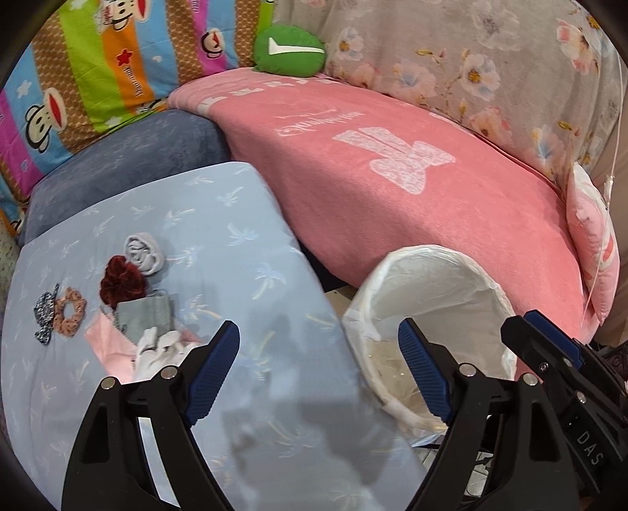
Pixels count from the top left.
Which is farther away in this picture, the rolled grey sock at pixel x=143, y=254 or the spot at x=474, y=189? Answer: the spot at x=474, y=189
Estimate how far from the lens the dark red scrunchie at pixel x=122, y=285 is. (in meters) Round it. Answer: around 0.21 meters
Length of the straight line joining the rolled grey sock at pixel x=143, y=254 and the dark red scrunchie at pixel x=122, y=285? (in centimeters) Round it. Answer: around 5 centimeters
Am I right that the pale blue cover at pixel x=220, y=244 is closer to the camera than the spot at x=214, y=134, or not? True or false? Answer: true
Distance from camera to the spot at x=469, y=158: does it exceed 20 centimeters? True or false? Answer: true
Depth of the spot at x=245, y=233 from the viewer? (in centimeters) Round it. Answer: around 33 centimeters
